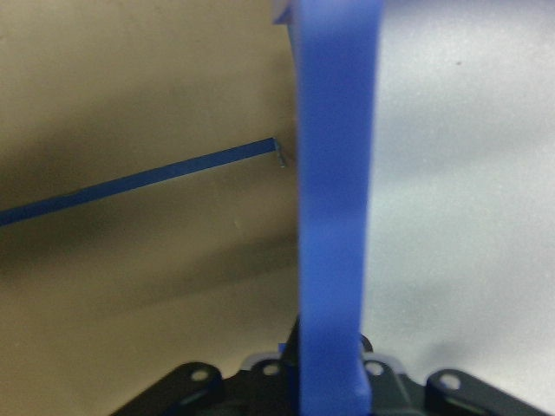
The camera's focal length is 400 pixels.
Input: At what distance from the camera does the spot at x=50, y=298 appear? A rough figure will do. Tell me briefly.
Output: It's about 294 mm away.
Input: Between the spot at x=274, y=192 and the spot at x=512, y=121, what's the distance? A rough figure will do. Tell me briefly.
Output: Somewhere around 191 mm.
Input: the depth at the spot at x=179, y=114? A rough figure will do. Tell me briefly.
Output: Depth: 270 mm.
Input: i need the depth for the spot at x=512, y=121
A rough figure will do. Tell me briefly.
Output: 307 mm, roughly.
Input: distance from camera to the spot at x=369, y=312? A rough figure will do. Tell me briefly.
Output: Roughly 346 mm from the viewpoint.
